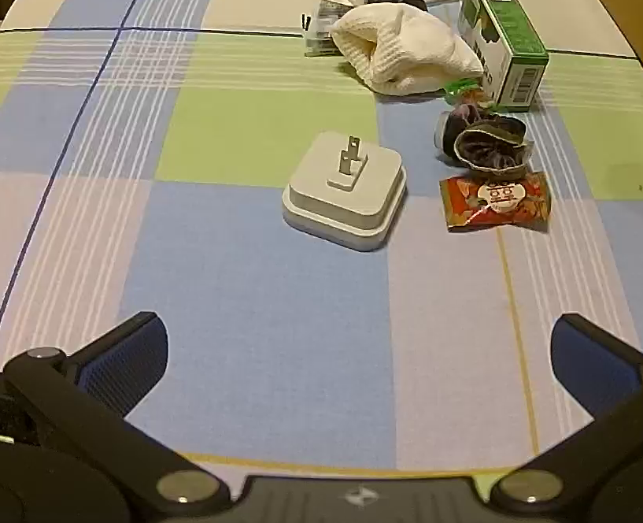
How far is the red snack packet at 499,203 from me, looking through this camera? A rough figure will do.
approximately 344 mm

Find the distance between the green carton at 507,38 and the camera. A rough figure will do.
approximately 382 mm

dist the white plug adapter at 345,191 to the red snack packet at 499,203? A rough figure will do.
approximately 95 mm

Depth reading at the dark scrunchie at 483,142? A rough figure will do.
approximately 348 mm

